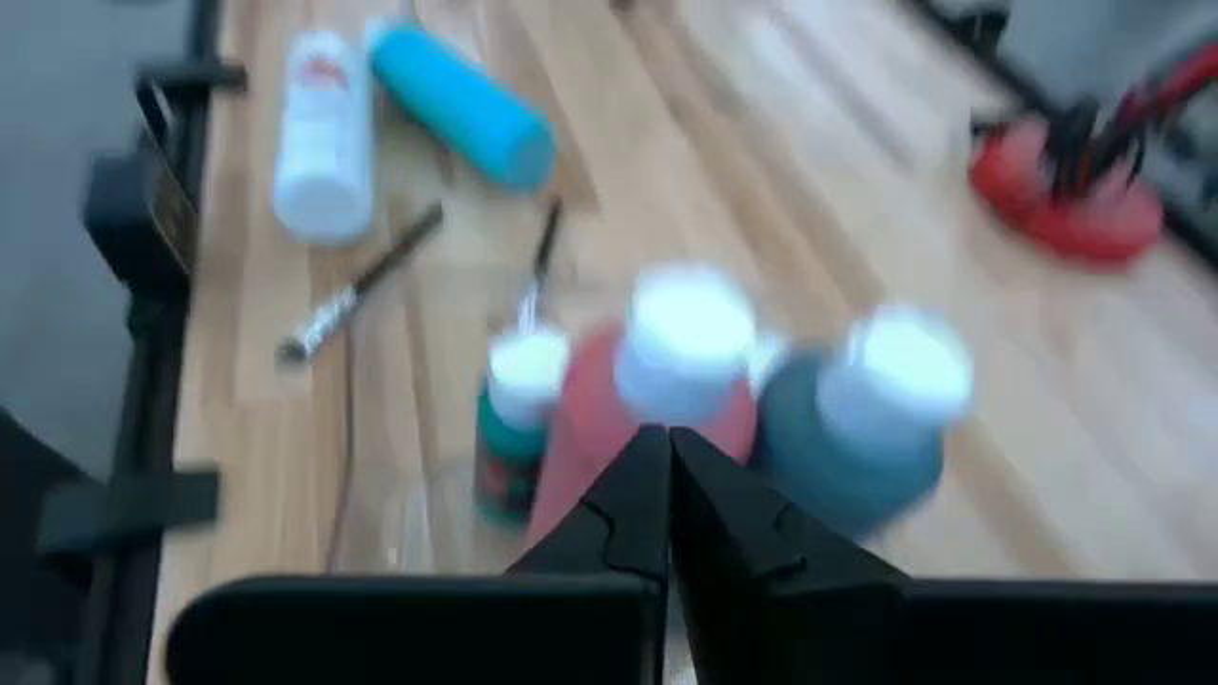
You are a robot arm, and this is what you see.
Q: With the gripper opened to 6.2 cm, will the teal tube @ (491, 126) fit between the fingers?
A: yep
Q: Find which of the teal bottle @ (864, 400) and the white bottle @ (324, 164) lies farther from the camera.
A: the white bottle
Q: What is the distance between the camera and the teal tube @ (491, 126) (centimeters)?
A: around 36.8 cm
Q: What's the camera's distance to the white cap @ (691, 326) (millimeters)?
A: around 130 mm
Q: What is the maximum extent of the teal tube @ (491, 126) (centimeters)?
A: around 14.7 cm
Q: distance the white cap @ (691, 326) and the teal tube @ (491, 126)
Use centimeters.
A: around 28.3 cm
